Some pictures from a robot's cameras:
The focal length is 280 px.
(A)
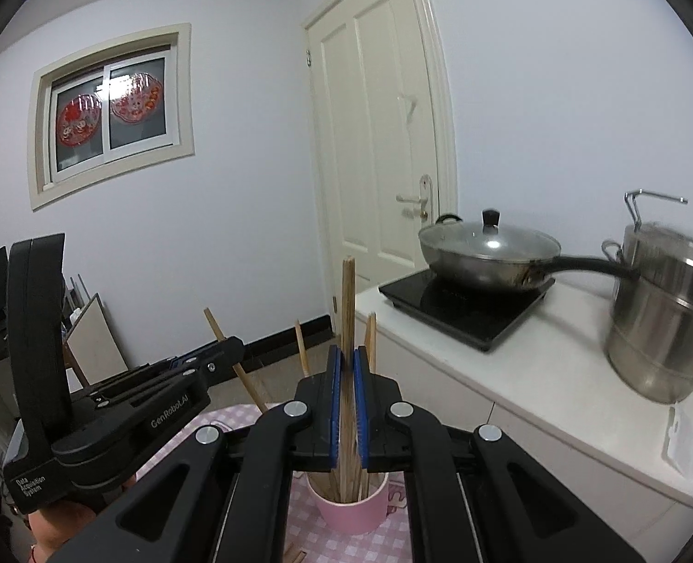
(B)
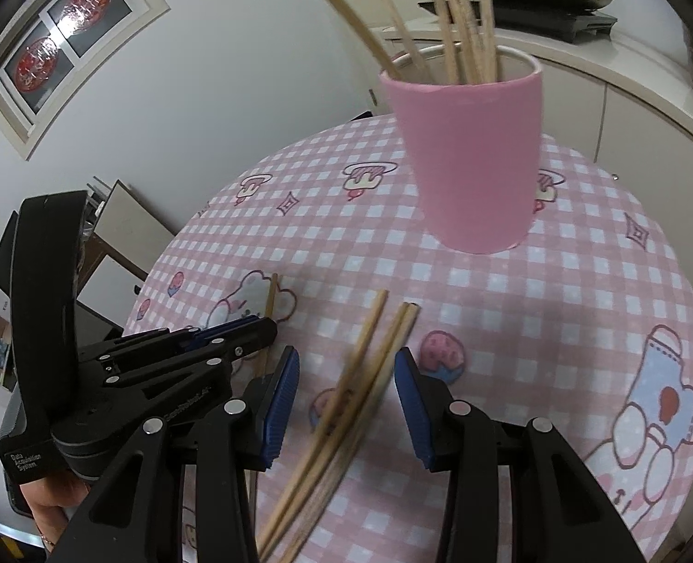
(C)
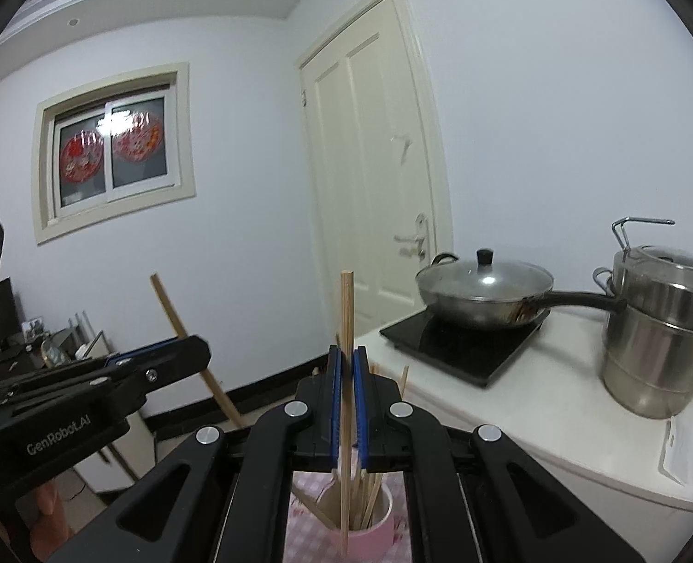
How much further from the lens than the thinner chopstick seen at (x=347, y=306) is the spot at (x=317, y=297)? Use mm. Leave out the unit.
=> 1645
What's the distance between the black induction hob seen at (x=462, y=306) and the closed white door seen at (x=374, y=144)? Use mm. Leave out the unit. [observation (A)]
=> 863
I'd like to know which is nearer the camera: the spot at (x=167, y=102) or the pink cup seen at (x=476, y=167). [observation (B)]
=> pink cup seen at (x=476, y=167)
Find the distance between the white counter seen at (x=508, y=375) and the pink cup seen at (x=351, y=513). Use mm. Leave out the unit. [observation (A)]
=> 299
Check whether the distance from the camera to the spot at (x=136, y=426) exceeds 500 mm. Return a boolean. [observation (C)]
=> true
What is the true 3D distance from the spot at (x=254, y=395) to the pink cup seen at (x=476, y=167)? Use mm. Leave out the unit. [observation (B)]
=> 129
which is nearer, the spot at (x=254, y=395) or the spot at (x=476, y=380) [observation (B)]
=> spot at (x=254, y=395)
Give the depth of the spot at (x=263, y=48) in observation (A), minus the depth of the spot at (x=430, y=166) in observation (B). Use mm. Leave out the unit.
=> 1059
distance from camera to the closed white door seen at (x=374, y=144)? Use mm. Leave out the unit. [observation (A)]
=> 1094
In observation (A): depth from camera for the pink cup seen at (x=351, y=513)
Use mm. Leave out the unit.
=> 195
